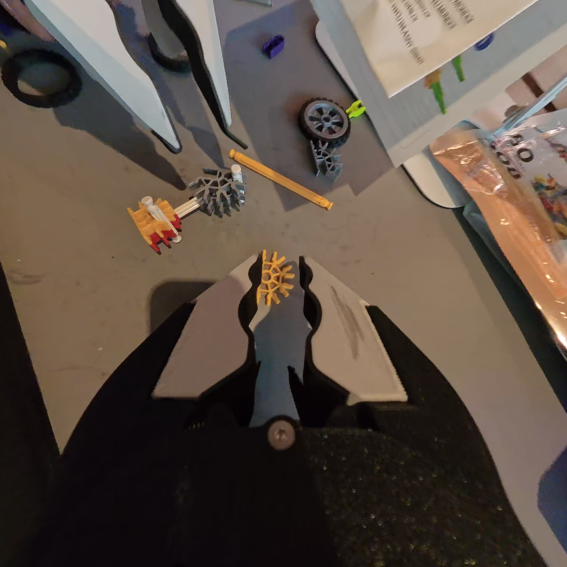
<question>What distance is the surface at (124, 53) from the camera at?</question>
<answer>Around 9.9 cm.</answer>
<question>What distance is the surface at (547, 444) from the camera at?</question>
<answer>Around 17.0 cm.</answer>
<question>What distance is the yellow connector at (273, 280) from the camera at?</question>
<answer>Around 16.0 cm.</answer>
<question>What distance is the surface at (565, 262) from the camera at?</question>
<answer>Around 18.8 cm.</answer>
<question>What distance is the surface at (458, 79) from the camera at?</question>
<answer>Around 12.0 cm.</answer>
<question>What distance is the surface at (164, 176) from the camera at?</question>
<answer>Around 17.1 cm.</answer>
